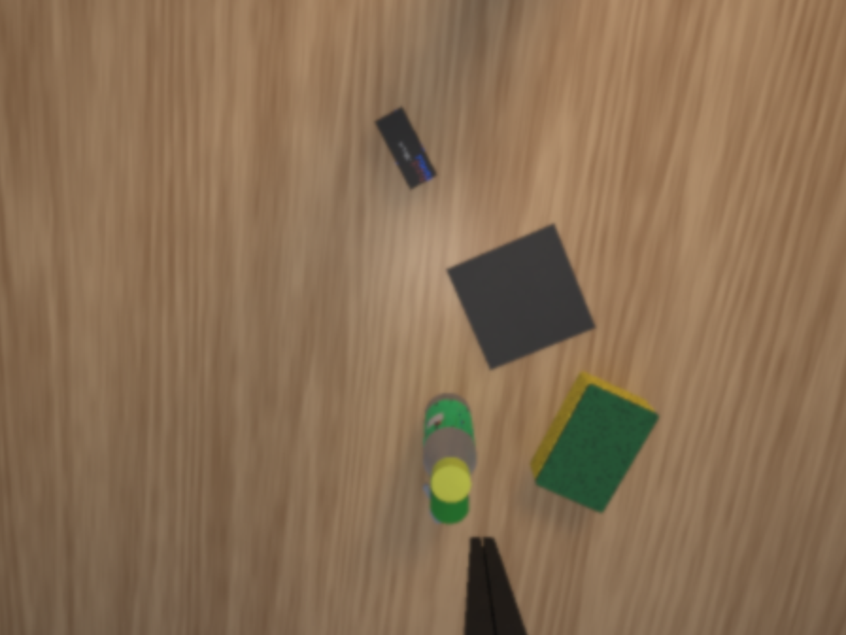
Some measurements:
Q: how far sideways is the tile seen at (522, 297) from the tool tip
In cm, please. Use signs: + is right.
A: 7
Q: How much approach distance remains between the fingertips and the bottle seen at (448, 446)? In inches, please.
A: 12
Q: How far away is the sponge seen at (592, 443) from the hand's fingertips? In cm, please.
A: 41
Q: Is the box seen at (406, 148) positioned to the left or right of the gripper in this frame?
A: left
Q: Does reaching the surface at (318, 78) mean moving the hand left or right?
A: left
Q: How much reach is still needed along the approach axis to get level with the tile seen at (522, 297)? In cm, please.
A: 38
